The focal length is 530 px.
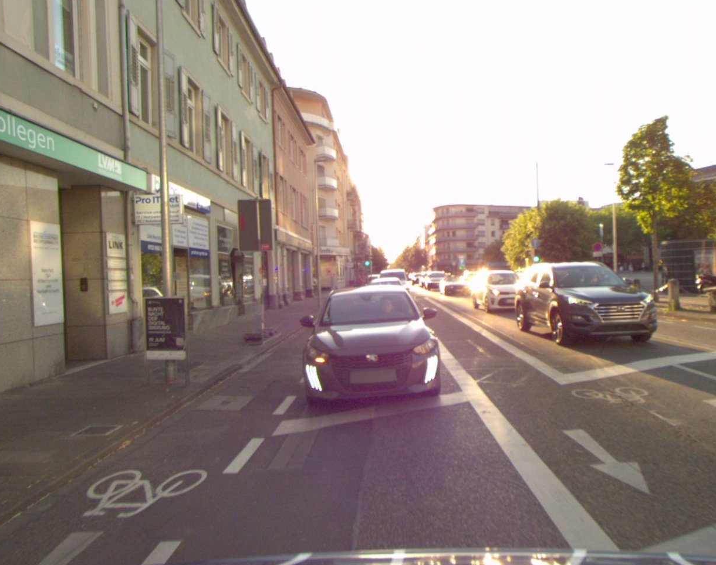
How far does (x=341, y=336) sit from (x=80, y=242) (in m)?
5.95

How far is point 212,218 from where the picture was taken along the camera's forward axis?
54.8 feet

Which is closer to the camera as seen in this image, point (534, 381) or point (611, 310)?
point (534, 381)

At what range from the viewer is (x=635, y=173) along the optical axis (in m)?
20.0

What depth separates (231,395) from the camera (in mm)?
8063

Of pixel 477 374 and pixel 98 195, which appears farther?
pixel 98 195

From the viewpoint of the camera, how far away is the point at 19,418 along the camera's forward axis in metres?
6.89

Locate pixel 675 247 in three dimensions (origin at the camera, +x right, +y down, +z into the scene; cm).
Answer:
(1613, -174, 2573)

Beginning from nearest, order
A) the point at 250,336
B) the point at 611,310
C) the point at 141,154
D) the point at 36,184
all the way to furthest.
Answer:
the point at 36,184 < the point at 611,310 < the point at 141,154 < the point at 250,336

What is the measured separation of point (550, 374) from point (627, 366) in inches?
51.6

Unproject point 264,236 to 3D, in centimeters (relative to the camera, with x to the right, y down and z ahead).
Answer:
(-217, -110, 1317)

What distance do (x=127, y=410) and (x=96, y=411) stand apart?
393 mm

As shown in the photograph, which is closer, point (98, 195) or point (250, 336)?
point (98, 195)

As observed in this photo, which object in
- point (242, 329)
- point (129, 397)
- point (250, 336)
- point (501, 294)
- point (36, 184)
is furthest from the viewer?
point (501, 294)

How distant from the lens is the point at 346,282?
66.8 meters

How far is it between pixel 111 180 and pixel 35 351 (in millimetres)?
3180

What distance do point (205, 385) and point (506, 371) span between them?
477 centimetres

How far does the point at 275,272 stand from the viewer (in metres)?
25.6

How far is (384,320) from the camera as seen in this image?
26.5 feet

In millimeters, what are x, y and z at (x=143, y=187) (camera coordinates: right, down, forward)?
(-4499, -2026, 11829)

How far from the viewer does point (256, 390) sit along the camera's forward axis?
8.46 meters

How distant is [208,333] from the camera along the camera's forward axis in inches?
620

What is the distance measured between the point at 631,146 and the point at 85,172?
18.7 meters
